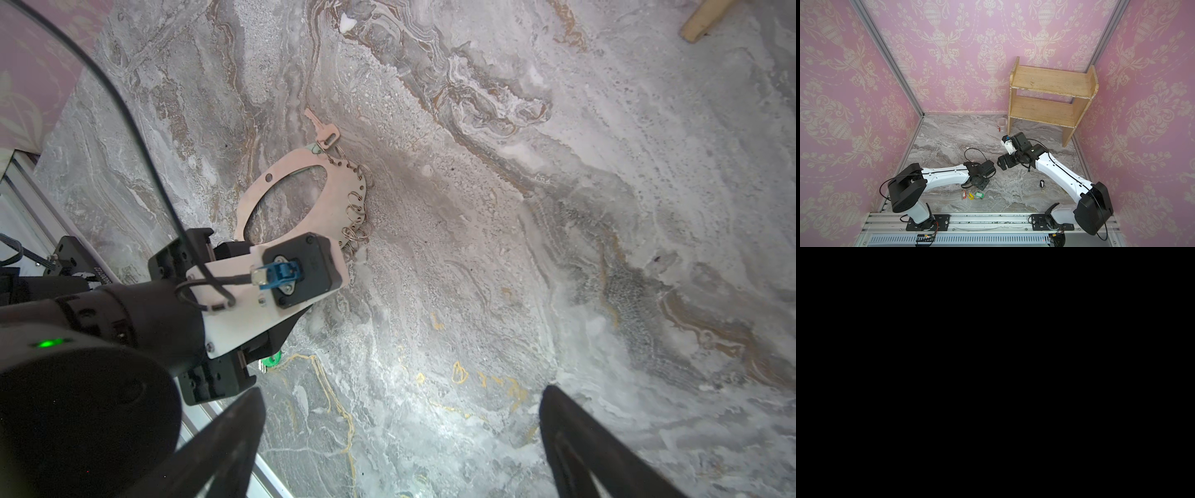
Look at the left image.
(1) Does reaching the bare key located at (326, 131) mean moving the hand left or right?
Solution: left
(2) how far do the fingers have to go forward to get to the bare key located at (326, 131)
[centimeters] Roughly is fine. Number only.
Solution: 25
